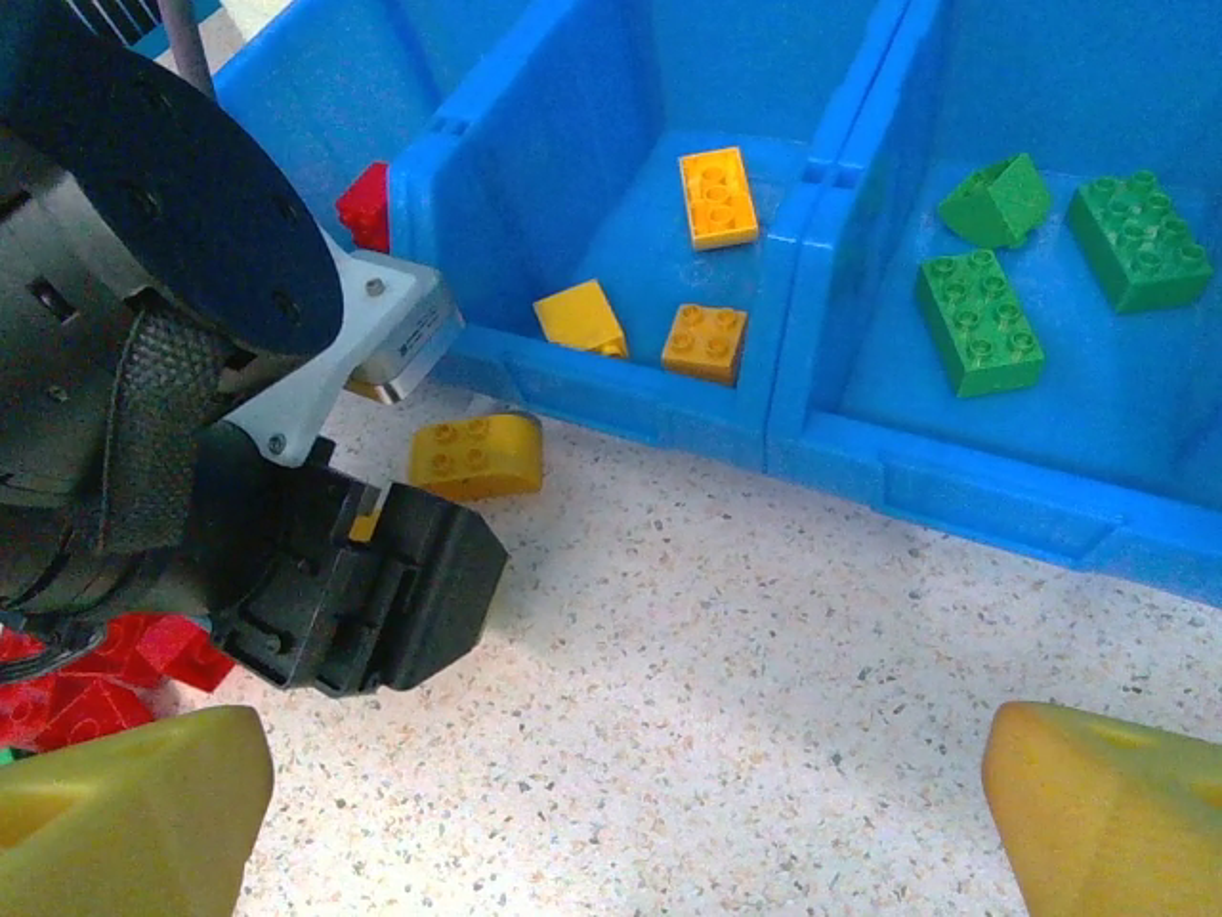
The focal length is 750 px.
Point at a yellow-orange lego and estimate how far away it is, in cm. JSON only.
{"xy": [722, 220], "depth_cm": 37.0}
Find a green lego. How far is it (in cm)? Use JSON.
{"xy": [990, 352], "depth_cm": 29.7}
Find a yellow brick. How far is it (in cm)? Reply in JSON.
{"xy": [485, 457], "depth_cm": 32.3}
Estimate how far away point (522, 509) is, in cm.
33.1
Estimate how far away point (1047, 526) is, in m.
0.24
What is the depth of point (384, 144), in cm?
44.8
